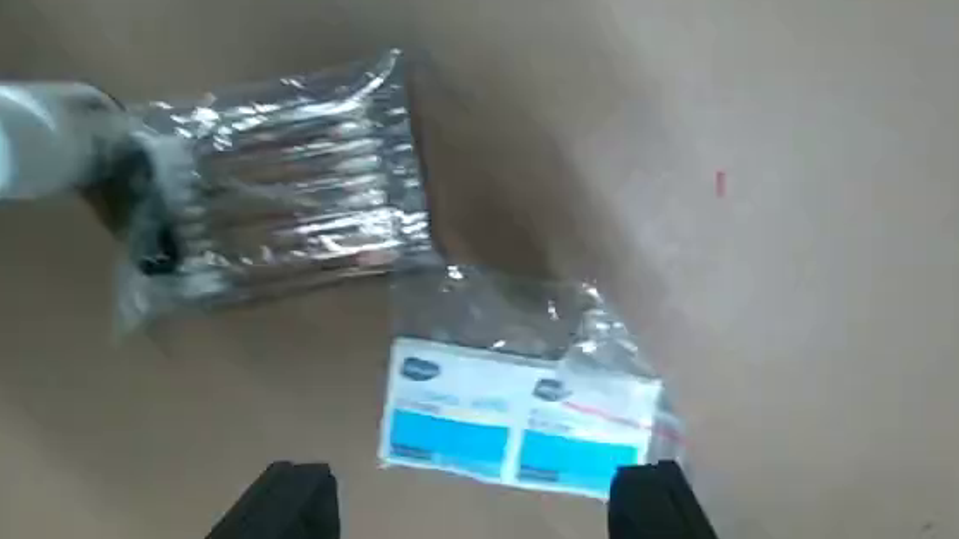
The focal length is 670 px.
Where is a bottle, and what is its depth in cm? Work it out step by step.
Pixel: (42, 139)
Endpoints: (47, 83), (47, 194)
Size in pixels = 194 - 83 = 111 px
Physical size ~ 3.3 cm
Distance = focal length * physical size / size in pixels = 670 * 3.3 / 111 = 19.9 cm
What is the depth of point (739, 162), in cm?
22.5
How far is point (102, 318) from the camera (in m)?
0.241
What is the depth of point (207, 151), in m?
0.225
